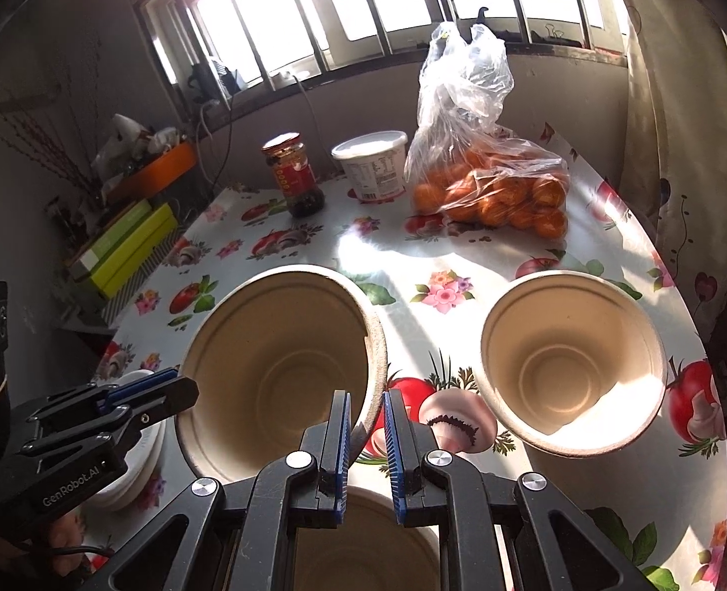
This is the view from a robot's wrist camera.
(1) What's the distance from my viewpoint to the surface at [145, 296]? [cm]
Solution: 46.0 cm
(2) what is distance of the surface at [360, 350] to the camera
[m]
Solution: 0.166 m
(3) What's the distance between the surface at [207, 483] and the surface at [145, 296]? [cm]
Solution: 53.6 cm
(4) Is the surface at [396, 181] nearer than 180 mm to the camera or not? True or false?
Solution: False
